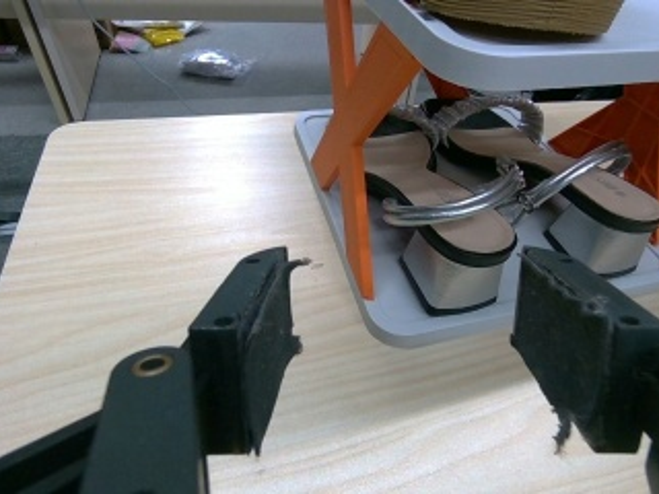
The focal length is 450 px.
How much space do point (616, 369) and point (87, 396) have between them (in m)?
0.245

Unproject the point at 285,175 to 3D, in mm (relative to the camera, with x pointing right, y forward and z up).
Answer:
(-36, 375, 59)

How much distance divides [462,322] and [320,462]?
0.113 meters

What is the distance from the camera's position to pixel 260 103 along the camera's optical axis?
179.6 centimetres

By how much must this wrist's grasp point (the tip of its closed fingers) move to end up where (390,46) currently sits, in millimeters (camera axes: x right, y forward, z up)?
(7, 80, 95)

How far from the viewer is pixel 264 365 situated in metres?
0.084

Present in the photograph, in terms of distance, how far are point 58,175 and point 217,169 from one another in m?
0.117

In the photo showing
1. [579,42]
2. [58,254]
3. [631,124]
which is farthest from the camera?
[631,124]

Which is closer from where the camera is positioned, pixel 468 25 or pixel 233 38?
pixel 468 25

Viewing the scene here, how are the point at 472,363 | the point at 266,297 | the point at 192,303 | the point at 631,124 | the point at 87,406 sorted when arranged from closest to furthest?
the point at 266,297
the point at 87,406
the point at 472,363
the point at 192,303
the point at 631,124

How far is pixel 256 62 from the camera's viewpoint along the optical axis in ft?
6.757

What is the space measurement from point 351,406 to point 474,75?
173mm

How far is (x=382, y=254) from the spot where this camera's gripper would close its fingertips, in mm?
191

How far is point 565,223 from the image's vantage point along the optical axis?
30.4 centimetres

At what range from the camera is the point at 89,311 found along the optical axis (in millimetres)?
272

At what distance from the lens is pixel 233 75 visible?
192.6cm

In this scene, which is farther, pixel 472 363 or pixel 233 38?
pixel 233 38

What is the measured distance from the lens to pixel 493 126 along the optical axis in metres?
0.415

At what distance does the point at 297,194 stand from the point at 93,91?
5.687 feet

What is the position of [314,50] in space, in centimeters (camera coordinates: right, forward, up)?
(-7.3, 222.2, 97.5)

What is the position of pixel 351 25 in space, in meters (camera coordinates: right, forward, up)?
(0.013, 0.251, 0.125)

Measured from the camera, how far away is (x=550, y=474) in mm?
215

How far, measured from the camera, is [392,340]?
26.1 centimetres

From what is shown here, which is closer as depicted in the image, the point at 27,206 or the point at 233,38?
the point at 27,206

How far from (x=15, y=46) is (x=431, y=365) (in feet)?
7.604

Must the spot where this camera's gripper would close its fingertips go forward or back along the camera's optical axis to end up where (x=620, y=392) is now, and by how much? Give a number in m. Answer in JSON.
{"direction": "back", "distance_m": 0.043}

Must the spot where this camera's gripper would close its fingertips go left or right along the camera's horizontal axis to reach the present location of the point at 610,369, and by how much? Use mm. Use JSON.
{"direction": "right", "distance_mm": 26}
